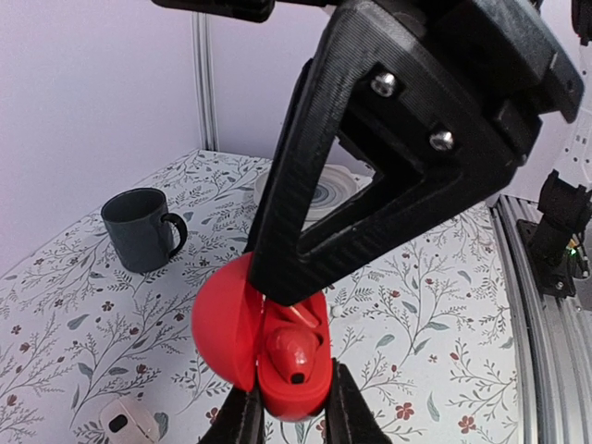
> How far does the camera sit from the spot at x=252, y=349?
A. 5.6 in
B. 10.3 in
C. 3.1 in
C
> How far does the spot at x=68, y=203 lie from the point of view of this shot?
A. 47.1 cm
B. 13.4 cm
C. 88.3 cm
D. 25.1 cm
A
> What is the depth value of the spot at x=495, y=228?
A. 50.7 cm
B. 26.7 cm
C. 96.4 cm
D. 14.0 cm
A
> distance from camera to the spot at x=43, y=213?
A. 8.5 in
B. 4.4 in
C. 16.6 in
C
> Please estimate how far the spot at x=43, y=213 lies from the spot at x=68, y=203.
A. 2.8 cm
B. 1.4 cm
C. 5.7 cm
C
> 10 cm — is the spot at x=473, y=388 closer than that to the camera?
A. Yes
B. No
B
